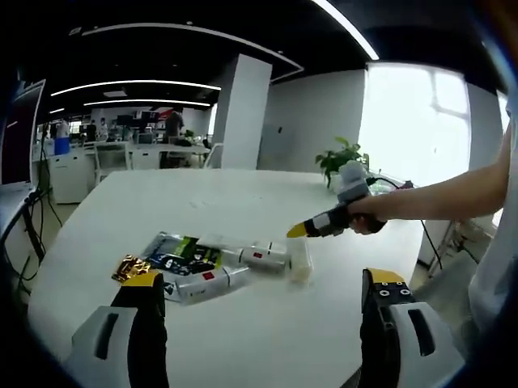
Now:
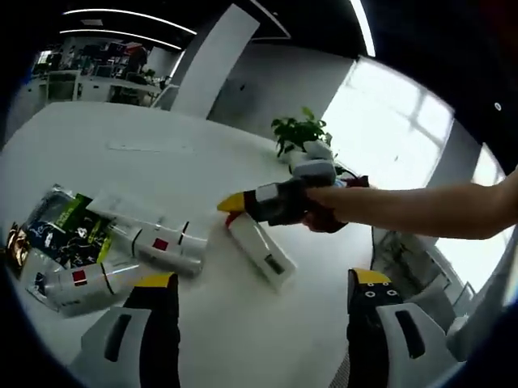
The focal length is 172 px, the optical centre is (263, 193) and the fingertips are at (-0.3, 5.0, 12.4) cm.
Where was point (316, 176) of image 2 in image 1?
[354, 198]
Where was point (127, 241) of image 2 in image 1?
[235, 256]
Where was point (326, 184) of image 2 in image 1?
[362, 197]
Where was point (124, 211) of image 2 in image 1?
[228, 241]
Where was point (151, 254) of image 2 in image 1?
[253, 260]
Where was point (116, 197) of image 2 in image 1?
[218, 235]
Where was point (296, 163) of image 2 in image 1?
[339, 191]
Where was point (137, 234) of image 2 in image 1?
[242, 252]
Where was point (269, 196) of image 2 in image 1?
[323, 223]
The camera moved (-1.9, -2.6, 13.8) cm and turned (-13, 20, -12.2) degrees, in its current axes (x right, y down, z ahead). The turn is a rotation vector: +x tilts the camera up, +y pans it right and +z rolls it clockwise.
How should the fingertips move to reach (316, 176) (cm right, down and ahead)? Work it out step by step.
Match in image 1: (354, 198)
Lens distortion: too large to triangulate
Estimated depth ≈ 23.9 cm
Right of the camera ≈ 7.6 cm
Down from the camera ≈ -2.5 cm
From the fingertips = (right, down, depth) - fingertips = (7.6, -2.5, 23.9) - (-0.3, 5.0, 12.4) = (7.9, -7.5, 11.5) cm
Would the fingertips close on that exact spot? no
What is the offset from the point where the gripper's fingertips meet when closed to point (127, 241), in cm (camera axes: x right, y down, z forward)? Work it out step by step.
Match in image 1: (235, 256)
Lens distortion: too large to triangulate
Estimated depth ≈ 14.1 cm
Right of the camera ≈ -15.1 cm
Down from the camera ≈ 5.3 cm
From the fingertips = (right, down, depth) - fingertips = (-15.1, 5.3, 14.1) - (-0.3, 5.0, 12.4) = (-14.8, 0.3, 1.7) cm
Would the fingertips close on that exact spot? no
